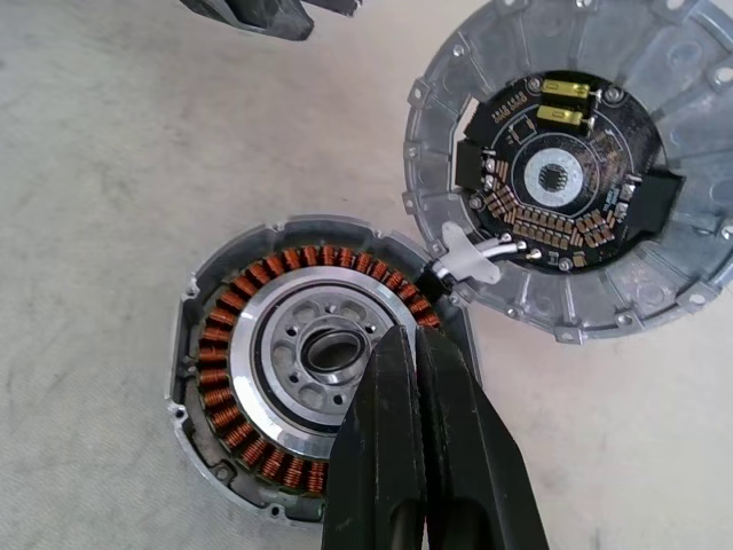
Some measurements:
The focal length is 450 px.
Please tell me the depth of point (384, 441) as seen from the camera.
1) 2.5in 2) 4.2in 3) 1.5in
1
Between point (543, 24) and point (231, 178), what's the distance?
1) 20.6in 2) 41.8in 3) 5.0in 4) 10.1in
3
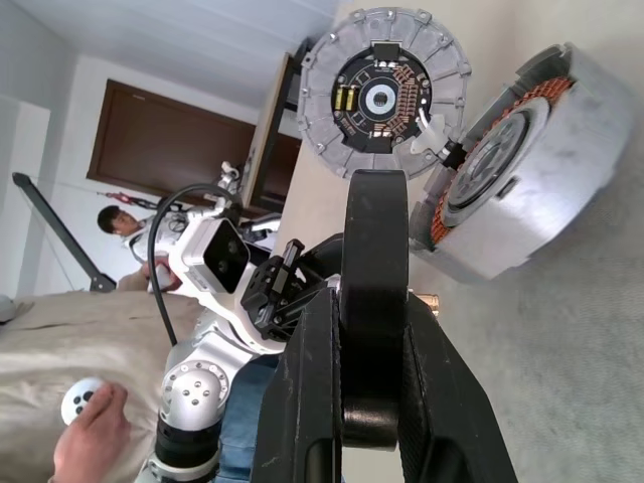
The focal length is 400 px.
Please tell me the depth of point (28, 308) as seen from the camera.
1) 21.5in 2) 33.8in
2
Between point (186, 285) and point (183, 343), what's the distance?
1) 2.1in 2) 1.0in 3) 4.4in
3
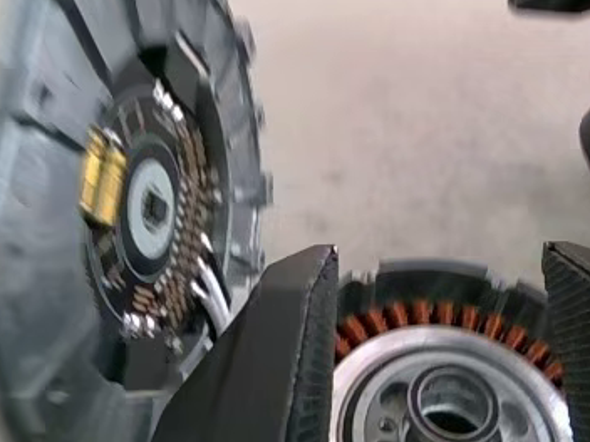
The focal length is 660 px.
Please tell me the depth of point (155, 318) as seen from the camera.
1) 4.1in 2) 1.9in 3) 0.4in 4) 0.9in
1
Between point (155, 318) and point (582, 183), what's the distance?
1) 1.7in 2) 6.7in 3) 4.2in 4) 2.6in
2
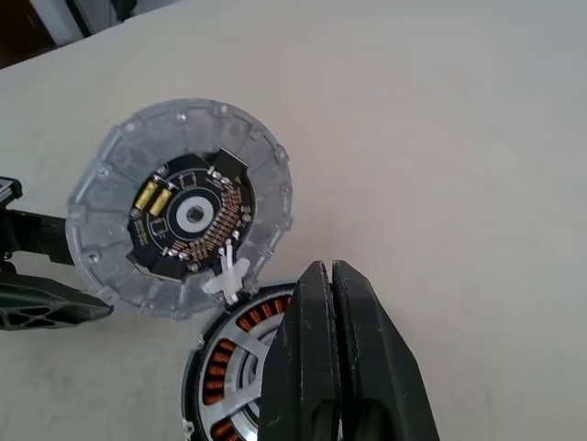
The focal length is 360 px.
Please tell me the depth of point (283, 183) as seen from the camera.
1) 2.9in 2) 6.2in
2
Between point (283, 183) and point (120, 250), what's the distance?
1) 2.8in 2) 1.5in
1
